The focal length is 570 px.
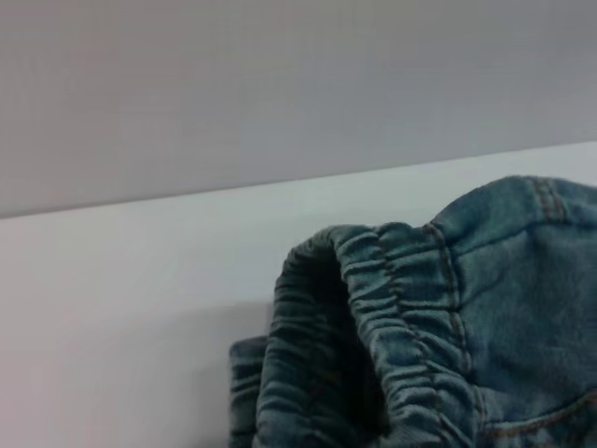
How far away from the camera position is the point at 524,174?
37.5cm

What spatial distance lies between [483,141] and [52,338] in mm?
284

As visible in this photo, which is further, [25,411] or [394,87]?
[394,87]

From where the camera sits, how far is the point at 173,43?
10.83 inches

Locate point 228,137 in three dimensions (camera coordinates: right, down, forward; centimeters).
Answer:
(-3.7, -5.1, 32.4)

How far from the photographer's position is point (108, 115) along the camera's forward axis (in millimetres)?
295

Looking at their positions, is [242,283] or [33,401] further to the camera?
[242,283]

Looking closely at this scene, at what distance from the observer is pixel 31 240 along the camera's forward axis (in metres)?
0.312

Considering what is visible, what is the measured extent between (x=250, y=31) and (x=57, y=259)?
15.5 centimetres

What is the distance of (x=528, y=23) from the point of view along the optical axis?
321 mm

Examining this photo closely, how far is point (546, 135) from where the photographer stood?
39.0cm

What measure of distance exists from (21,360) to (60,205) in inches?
3.98

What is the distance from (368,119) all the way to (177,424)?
0.201m

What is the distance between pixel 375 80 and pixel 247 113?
74mm

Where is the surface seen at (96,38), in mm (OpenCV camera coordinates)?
(-90, -87, 264)

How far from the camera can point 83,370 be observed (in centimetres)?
25.7

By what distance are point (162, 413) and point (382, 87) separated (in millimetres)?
209

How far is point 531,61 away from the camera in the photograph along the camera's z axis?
341 millimetres

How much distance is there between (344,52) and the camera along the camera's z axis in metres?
0.303

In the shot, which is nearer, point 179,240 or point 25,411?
point 25,411

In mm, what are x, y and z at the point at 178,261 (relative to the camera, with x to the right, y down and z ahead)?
(-61, 19, 306)
